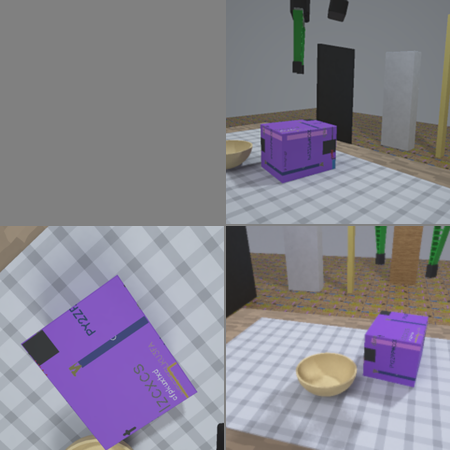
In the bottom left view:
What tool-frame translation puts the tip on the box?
Right 2 millimetres, up 6 millimetres, forward 95 millimetres
